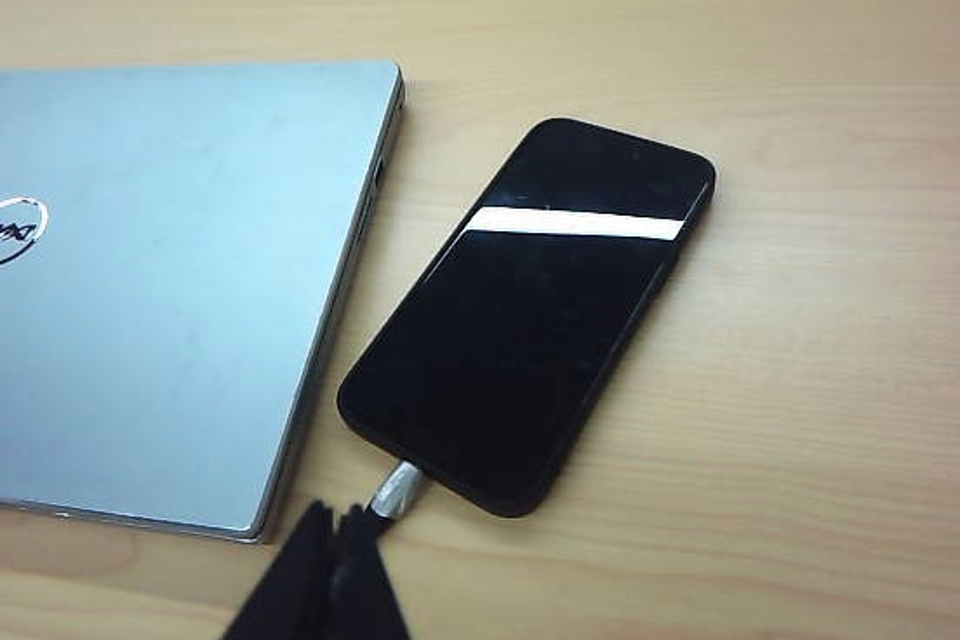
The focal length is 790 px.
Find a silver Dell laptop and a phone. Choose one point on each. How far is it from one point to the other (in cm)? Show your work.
Silver Dell laptop: at (100, 280), depth ≈ 32.4 cm
Phone: at (479, 381), depth ≈ 27.1 cm
Difference across the image ≈ 15.4 cm
Depth difference = 32.4 - 27.1 = 5.3 cm
Total distance = sqrt(difference across the image^2 + depth difference^2) = sqrt(15.4^2 + 5.3^2) = 16.3 cm
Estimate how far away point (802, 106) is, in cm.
33.9
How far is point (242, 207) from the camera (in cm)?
33.6
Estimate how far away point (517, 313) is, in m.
0.285
